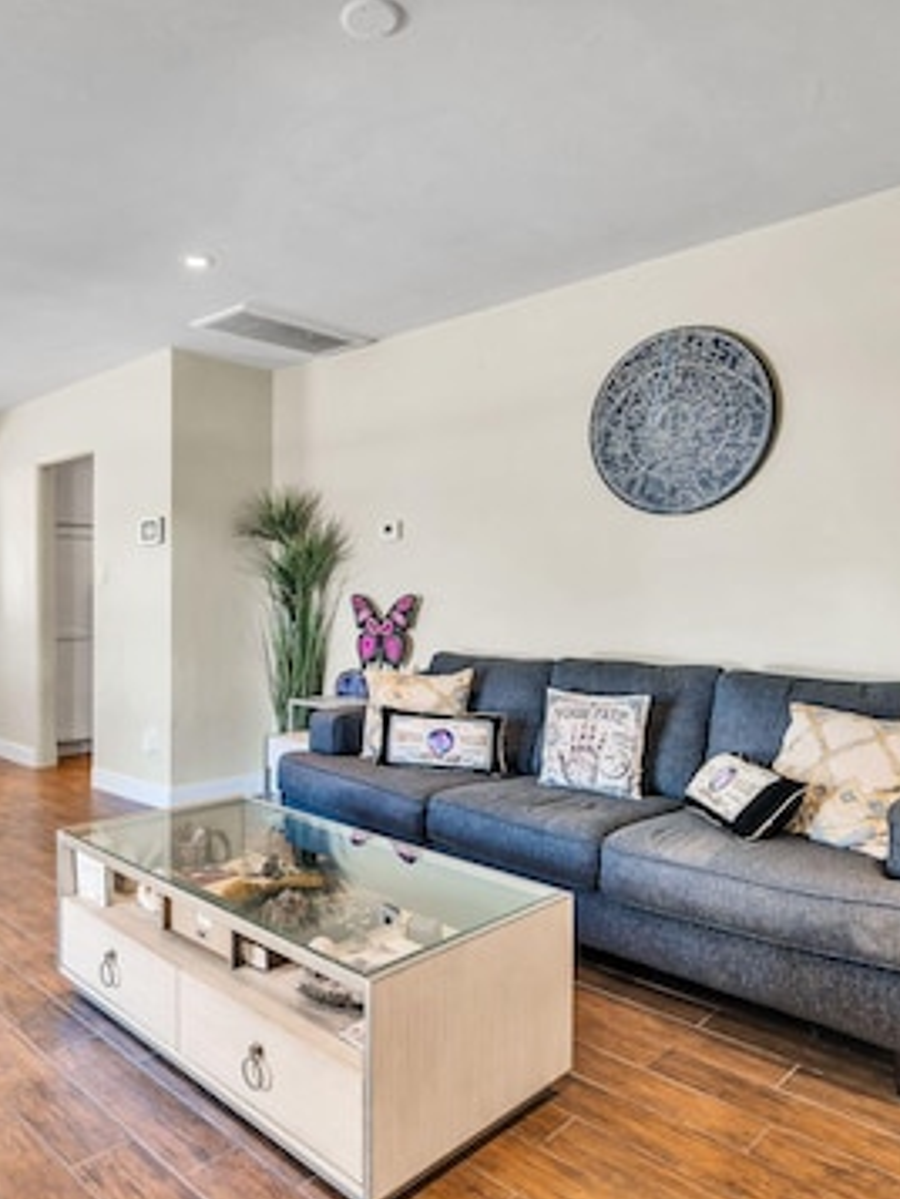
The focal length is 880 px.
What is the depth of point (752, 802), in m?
2.673
